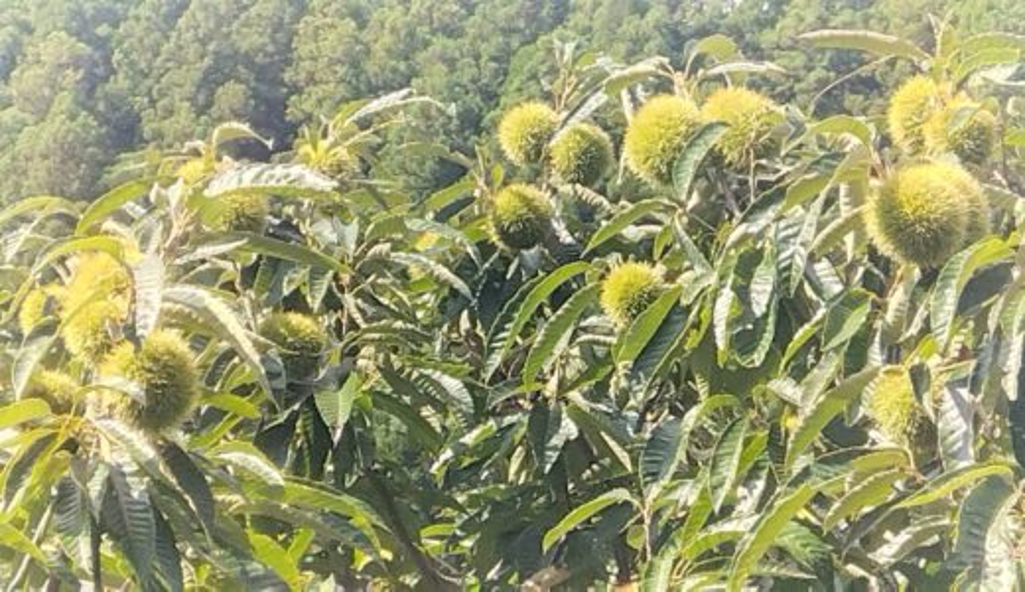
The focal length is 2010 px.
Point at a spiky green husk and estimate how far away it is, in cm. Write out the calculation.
Location: (923, 214)
Endpoints: (876, 243), (974, 182)
Apparent span = sqrt((974 - 876)**2 + (243 - 182)**2) = 115 px
Real span ~ 8.5 cm
Depth = focal length * real span / apparent span = 2010 * 8.5 / 115 = 148.6 cm
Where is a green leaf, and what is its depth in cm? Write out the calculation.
Location: (866, 42)
Endpoints: (799, 36), (927, 54)
Apparent span = sqrt((927 - 799)**2 + (54 - 36)**2) = 129 px
Real span ~ 10.3 cm
Depth = focal length * real span / apparent span = 2010 * 10.3 / 129 = 160.5 cm
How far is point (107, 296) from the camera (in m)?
1.436
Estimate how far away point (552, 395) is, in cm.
185.1
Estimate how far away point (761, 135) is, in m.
1.730
